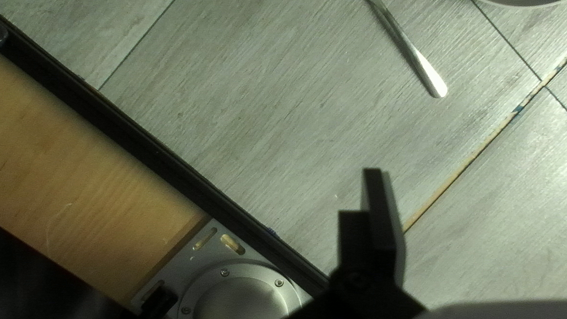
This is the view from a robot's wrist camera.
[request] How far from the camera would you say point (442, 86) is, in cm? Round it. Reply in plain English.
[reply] About 48 centimetres.
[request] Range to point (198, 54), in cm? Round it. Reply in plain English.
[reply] About 46 centimetres.
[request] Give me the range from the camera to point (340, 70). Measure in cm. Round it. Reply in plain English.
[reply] I'd say 47 centimetres.
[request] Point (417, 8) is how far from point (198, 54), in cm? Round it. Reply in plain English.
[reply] My estimate is 20 centimetres.
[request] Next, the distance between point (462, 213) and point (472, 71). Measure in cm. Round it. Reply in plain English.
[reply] Roughly 15 centimetres in a straight line.
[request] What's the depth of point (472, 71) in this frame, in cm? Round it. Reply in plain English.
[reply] Looks like 48 centimetres.
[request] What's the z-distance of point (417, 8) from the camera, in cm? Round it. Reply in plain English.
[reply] About 46 centimetres.
